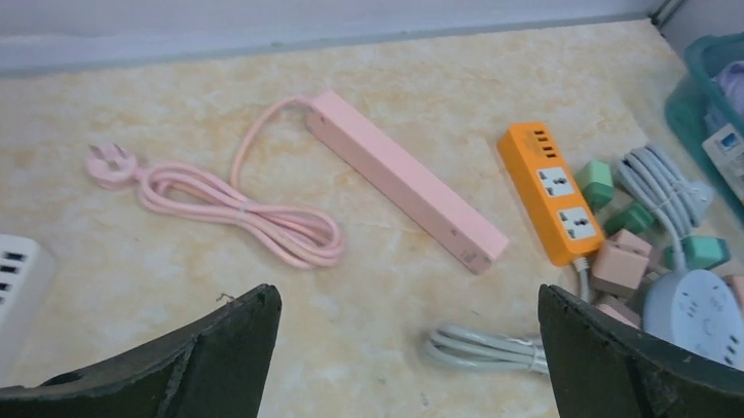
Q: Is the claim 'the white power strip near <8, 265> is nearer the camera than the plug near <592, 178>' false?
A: no
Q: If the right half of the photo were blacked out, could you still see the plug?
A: no
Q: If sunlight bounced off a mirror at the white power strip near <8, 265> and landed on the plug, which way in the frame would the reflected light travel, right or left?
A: right
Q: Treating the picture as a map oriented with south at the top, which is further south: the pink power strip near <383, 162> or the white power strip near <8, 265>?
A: the pink power strip
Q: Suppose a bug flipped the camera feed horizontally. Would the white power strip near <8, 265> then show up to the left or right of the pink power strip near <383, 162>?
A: right
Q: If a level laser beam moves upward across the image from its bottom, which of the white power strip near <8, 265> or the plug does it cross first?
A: the white power strip
